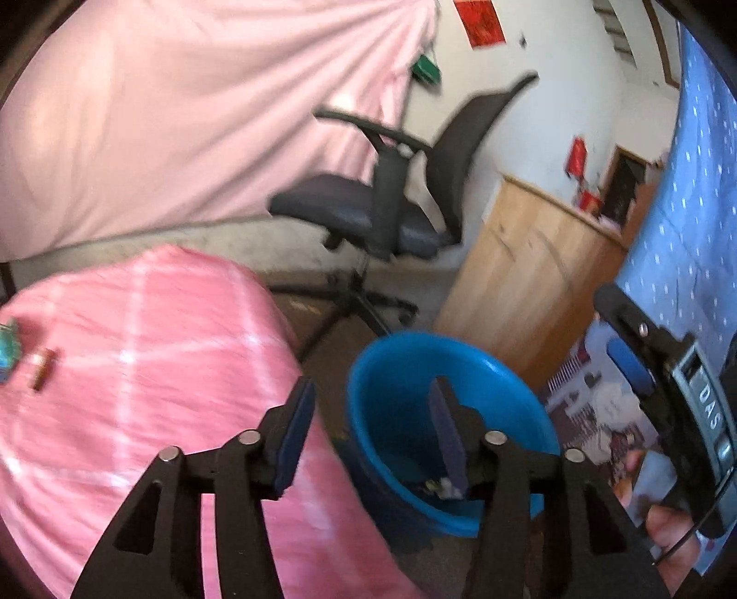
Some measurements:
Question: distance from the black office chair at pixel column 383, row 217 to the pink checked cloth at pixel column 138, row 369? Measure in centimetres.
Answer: about 48 centimetres

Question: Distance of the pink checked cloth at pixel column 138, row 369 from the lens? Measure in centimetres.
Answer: about 15 centimetres

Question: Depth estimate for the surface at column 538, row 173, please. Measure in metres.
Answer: about 1.71 metres

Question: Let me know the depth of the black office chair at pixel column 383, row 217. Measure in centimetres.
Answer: about 53 centimetres

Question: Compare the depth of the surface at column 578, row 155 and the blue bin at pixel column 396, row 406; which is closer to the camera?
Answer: the blue bin at pixel column 396, row 406

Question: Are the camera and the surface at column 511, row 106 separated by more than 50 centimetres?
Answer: yes

